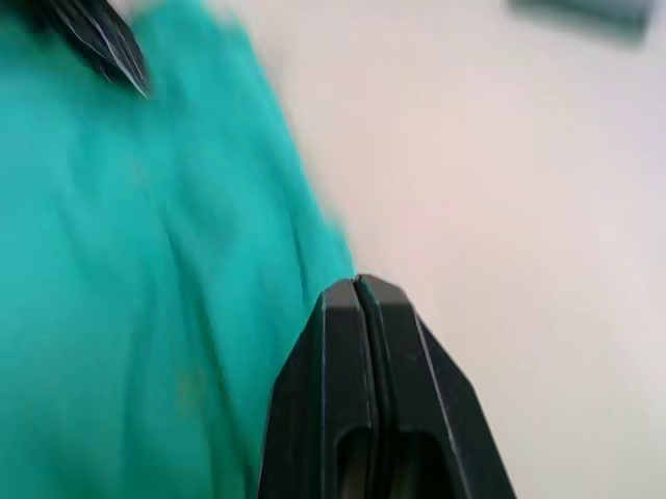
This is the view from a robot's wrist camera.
[request] So is the surface at (126, 37) further from the camera than 47 cm, would you say? True or false?
[reply] False.
[request] I want the depth gap: how far behind the surface at (403, 311) is the surface at (95, 60) in cm?
[reply] 12.9
[request] What's the length of the vector from the surface at (95, 60) to the surface at (170, 256) in cm?
[reply] 12.2
[request] Please determine how far apart the surface at (355, 283) and the surface at (403, 311) are. (Unit: cm)
[reply] 1.7
[request] Can you tell how far the surface at (463, 383) is from the camera in cm?
[reply] 6.4
[request] what is distance of the surface at (289, 384) to the camera
(Unit: cm)
[reply] 6.3
[request] Which is the closer of the two, the surface at (355, 283) or the surface at (170, 256)?
[reply] surface at (355, 283)
[request] Report the point-to-point distance between the surface at (463, 383) and the surface at (126, 37). (Unit: cm)
[reply] 22.1
